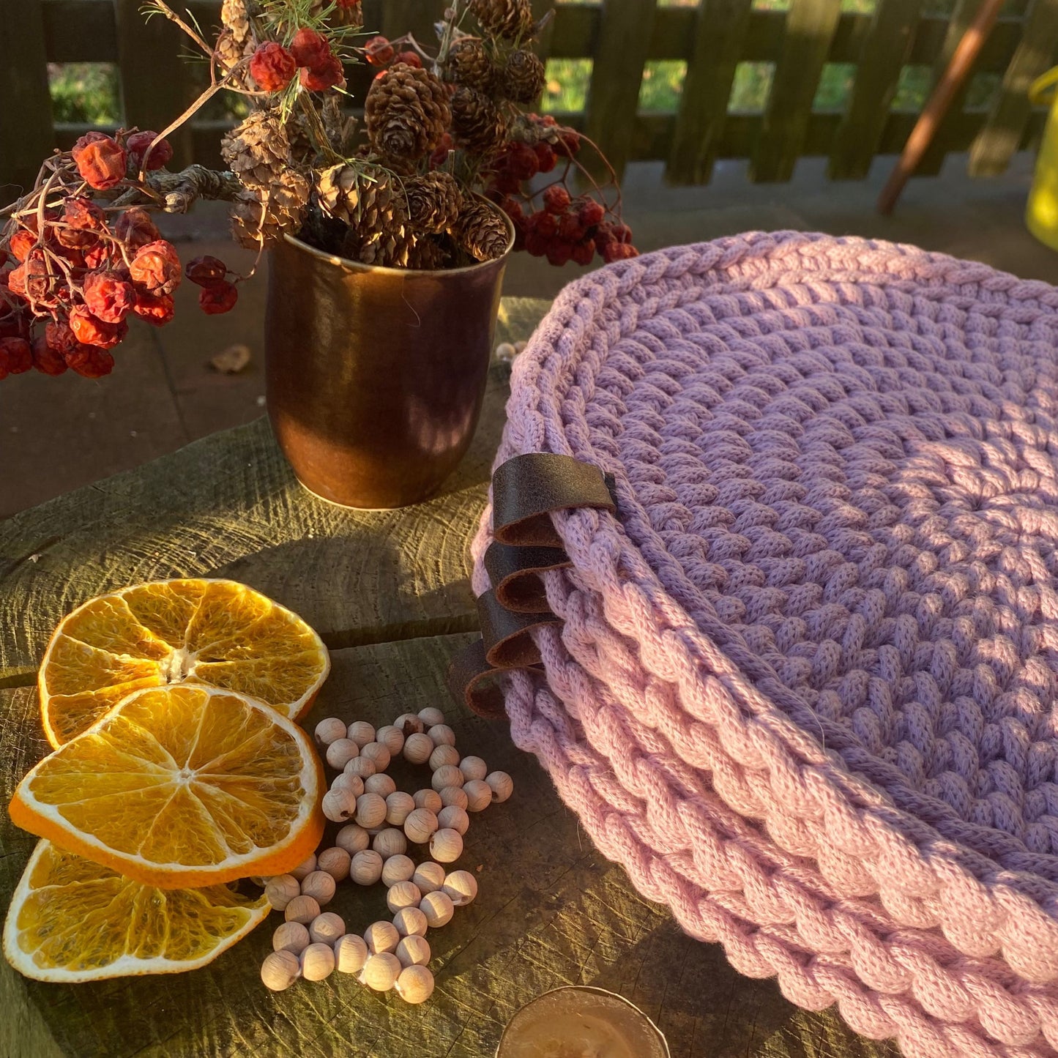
<question>How much distance separates the camera from the metallic gold vase at (375,370)? Tell me briefly.</question>
<answer>I'd say 52.1 centimeters.</answer>
<question>For this image, is the point at (678,810) less than 30 centimeters away from the camera? Write 1 for yes and 0 for no.</question>
<answer>0</answer>
<question>What's the distance from my viewpoint to the small pine cone at (405,113)? Tell me briefly.</question>
<answer>About 47.8 centimeters.</answer>
<question>How far off is the leather loop at (543,495) from whoever took this picture? Tell me briefly.</question>
<answer>Roughly 43.1 centimeters from the viewpoint.</answer>
<question>i need the depth for the pine cone at (367,214)
Tell me briefly.</question>
<answer>Roughly 47.6 centimeters.</answer>
<question>Quick one: depth of the point at (753,474)? Tell me briefly.</question>
<answer>Roughly 47.6 centimeters.</answer>
<question>Estimate the real-world distance between the leather loop at (543,495) and the metallic gold vase at (375,370). Tell me briefly.</question>
<answer>The distance is about 11.3 centimeters.</answer>
